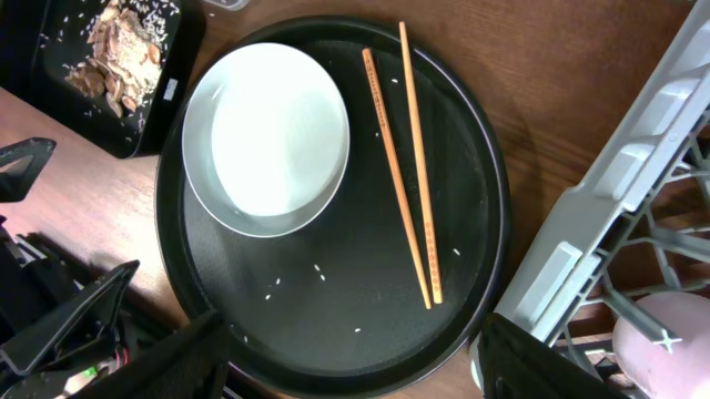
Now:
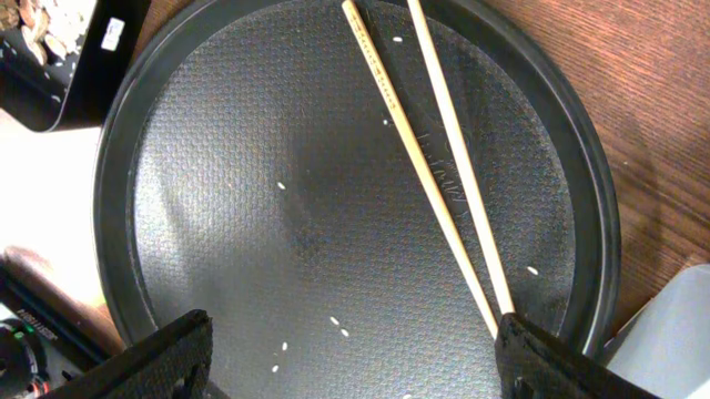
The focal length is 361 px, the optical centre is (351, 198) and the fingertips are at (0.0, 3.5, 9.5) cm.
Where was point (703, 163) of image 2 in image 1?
[559, 126]
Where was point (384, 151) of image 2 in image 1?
[374, 155]
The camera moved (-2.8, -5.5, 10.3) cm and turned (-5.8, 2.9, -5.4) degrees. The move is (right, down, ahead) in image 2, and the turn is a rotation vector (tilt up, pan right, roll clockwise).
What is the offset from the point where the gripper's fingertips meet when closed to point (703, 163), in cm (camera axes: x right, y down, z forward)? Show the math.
Match in image 1: (559, 126)
Lens distortion: small
With the camera's turn undone = (559, 126) rotated by (5.8, -2.9, 5.4) degrees = (547, 109)
Disparity in x = 547 − 703 = -156 px
Pixels from centre = 547 − 351 = 196 px
Depth = (focal length × move right − pixels from centre × move ahead) / disparity = (361 × (-2.8) − 196 × 10.3) / (-156) = (-1010.8 − 2018.8) / (-156) = -3029.6 / (-156) = 19.4 cm
Right of the camera ≈ 19.1 cm
Down from the camera ≈ -1.9 cm
From the fingertips = (right, down, depth) − fingertips = (19.1, -1.9, 19.4) − (0.0, 3.5, 9.5) = (19.1, -5.4, 9.9) cm
Between the fingers? no
